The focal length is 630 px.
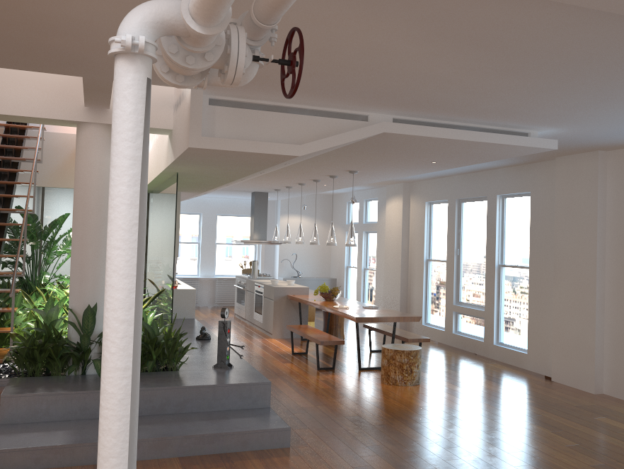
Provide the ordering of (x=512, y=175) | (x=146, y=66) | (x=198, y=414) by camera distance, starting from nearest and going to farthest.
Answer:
(x=146, y=66) < (x=198, y=414) < (x=512, y=175)

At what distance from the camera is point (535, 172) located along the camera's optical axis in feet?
26.6

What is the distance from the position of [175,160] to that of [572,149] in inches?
172

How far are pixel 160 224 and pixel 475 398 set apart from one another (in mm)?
4276

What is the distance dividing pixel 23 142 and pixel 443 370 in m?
6.25

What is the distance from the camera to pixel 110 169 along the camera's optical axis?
1.81m

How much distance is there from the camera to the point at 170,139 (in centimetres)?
595

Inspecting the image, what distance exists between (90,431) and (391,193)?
8.14 metres

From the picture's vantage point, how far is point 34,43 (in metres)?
3.72

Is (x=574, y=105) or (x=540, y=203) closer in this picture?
(x=574, y=105)

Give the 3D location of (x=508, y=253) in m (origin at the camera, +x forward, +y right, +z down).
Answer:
(8.82, 2.78, 0.27)

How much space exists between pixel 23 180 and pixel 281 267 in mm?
6665

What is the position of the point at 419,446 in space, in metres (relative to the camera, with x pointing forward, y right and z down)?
(4.98, 0.85, 1.67)

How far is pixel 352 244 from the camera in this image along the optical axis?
8138 mm

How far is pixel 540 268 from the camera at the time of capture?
8.00 metres

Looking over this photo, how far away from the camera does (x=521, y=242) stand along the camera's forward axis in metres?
8.54

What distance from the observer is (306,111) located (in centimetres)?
520

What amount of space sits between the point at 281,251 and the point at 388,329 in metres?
6.20

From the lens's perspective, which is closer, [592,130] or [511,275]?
[592,130]

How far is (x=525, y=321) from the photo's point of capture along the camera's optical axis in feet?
27.5

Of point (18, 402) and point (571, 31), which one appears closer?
point (571, 31)

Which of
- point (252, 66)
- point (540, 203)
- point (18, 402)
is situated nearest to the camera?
point (252, 66)

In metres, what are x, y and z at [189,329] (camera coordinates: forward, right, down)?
(8.36, -1.61, 1.26)
